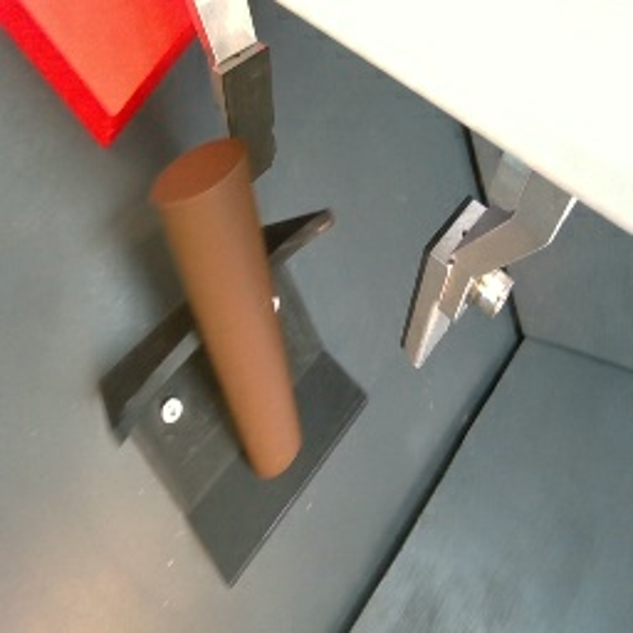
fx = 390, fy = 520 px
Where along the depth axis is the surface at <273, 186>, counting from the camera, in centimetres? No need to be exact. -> 25 cm from the camera.
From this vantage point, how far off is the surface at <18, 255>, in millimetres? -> Around 183 mm.
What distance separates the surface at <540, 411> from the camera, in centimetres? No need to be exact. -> I'd estimate 37 cm.
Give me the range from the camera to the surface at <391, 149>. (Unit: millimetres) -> Maybe 306 mm.
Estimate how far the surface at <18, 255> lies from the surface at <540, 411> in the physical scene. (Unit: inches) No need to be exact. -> Looks like 17 in.
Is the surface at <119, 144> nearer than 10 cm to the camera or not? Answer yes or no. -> No
